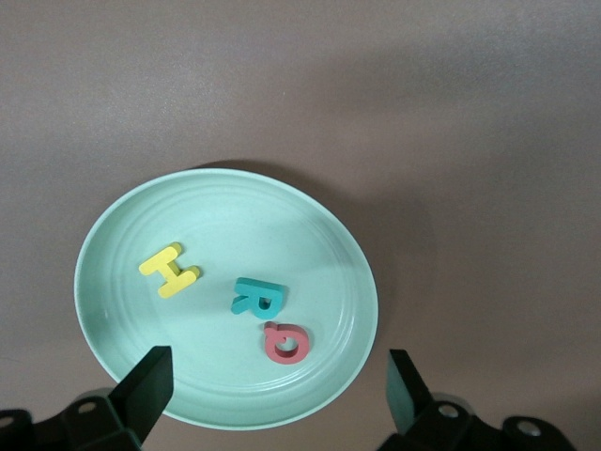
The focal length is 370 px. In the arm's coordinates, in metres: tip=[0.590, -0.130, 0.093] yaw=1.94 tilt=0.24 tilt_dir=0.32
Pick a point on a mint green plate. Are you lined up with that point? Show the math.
Mint green plate: at (113, 244)
Spot straight below the gripper: (289, 275)
Offset right in the picture ≈ -0.116 m
Offset up in the picture ≈ 0.028 m
Picture right, in the arm's axes = (cos(yaw), sin(yaw)) = (cos(1.94), sin(1.94)) = (-0.361, 0.933)
Picture up, in the arm's axes = (-sin(yaw), cos(yaw)) = (-0.933, -0.361)
Move = offset right * picture right + offset up * picture up = -0.116 * (-0.361, 0.933) + 0.028 * (-0.933, -0.361) = (0.016, -0.118) m
Target = tip + move = (0.590, -0.130) + (0.016, -0.118) = (0.606, -0.248) m
Length of the move = sqrt(0.016^2 + (-0.118)^2) = 0.119 m
Lined up (within 0.02 m)? 0.119 >= 0.02, so no
